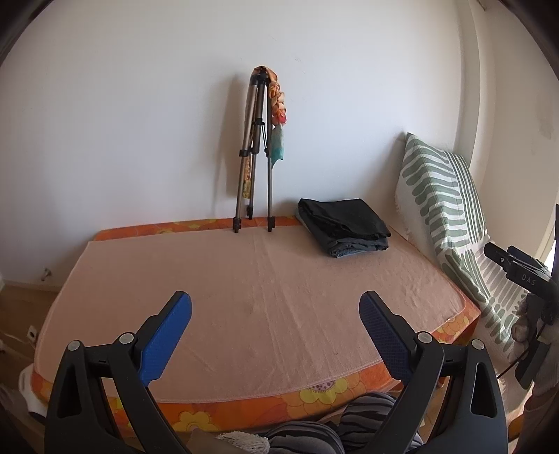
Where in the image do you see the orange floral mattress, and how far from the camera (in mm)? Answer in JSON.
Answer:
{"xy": [314, 390], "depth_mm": 270}

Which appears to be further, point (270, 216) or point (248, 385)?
point (270, 216)

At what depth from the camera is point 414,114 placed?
69.1cm

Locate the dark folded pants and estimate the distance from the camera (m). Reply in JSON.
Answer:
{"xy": [344, 223], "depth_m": 0.643}

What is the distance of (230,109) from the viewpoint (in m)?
0.548

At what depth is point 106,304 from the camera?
34.2 cm

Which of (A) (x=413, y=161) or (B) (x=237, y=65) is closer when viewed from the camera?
(B) (x=237, y=65)

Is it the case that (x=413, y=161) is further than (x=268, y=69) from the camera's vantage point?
Yes

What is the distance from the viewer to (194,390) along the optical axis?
0.803 ft

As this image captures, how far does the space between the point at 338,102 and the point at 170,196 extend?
64.5 cm

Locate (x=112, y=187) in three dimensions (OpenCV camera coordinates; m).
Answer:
(-0.546, -0.156, 0.548)

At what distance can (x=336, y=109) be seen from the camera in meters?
0.625

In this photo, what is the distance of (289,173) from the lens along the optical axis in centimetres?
70.9

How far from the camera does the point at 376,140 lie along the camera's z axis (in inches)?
28.40

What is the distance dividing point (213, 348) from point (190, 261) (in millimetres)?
260

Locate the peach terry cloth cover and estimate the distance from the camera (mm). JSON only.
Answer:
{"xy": [245, 296], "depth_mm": 434}

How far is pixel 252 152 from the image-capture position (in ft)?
1.916

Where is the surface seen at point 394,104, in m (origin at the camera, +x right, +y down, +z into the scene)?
(0.476, -0.521, 0.650)

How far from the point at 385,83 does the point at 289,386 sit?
96.7 centimetres

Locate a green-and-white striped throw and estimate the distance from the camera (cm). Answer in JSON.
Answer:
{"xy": [440, 196], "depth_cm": 64.9}

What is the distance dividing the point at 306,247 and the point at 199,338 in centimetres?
39.8

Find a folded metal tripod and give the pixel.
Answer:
(252, 156)
